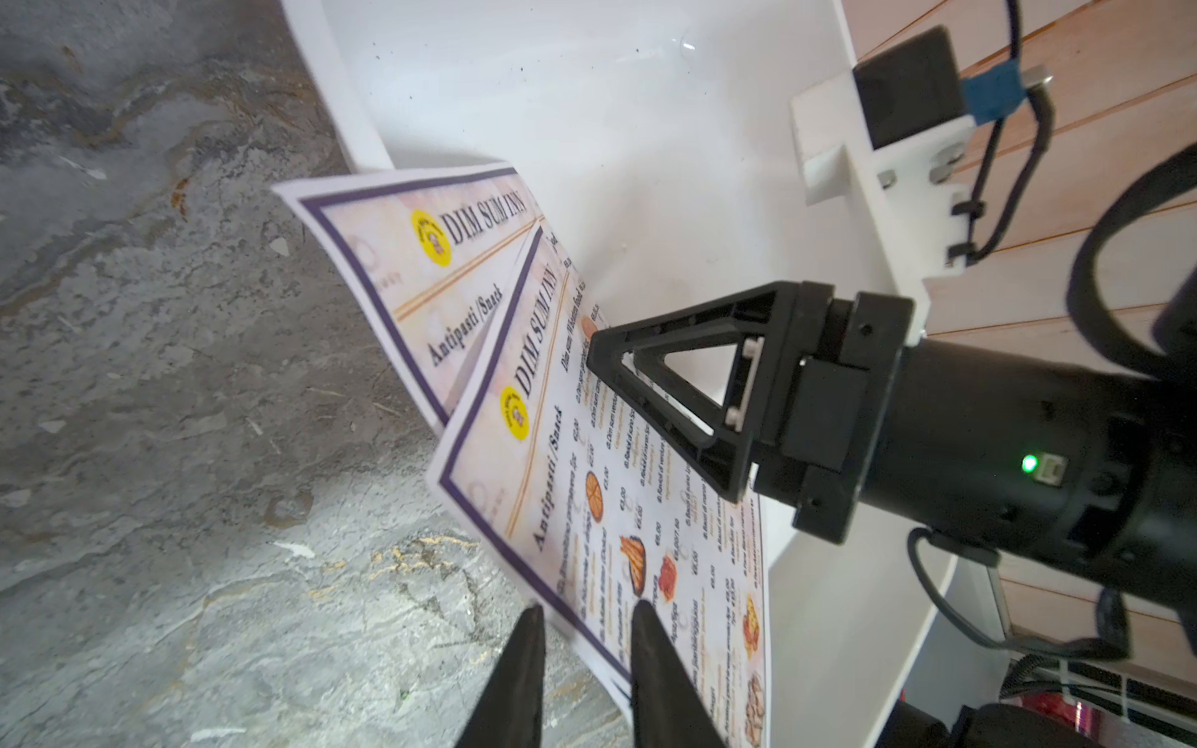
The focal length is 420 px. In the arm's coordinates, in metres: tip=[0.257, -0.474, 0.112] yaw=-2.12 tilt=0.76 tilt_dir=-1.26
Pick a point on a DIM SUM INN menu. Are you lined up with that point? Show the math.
DIM SUM INN menu: pixel (596, 515)
Where the gripper would land if lowered vertically: (578, 612)
Offset right in the picture ~ 0.016 m
Offset up in the picture ~ 0.016 m
Picture right, in the arm's axes = (cos(yaw), sin(yaw)) = (cos(-2.12), sin(-2.12)) = (-0.522, -0.853)
Picture up, in the arm's axes = (-sin(yaw), cos(yaw)) = (0.853, -0.522)
Move = offset right * picture right + offset up * picture up = 0.016 * (-0.522, -0.853) + 0.016 * (0.853, -0.522) = (0.005, -0.022) m
Target = tip + move = (0.257, -0.474) + (0.005, -0.022) = (0.262, -0.496) m
Length of the move = sqrt(0.005**2 + (-0.022)**2) = 0.023 m
Lined up (within 0.02 m)? 0.023 >= 0.02, so no
